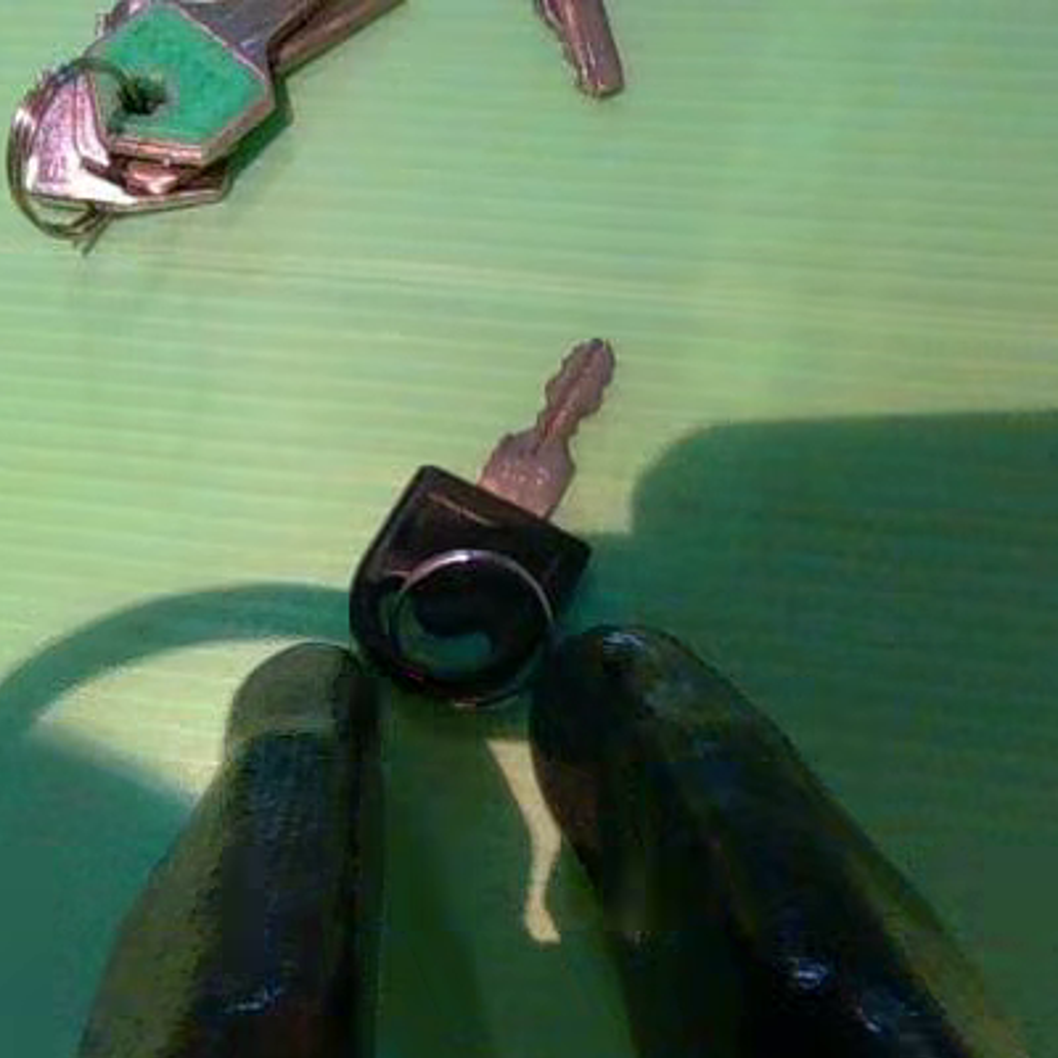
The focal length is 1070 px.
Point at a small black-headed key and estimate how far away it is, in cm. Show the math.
Position in the image: (469, 591)
Opposite edges: (408, 683), (599, 339)
Size in the image = √((599 - 408)² + (683 - 339)²) = 393 px
Actual size ≈ 4.1 cm
Distance from the camera = focal length · actual size / size in the image = 1070 · 4.1 / 393 = 11.2 cm
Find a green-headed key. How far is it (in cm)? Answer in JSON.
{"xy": [146, 91], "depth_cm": 12.0}
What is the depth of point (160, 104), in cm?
12.0
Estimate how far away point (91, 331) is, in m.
0.121
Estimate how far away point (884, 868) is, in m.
0.071
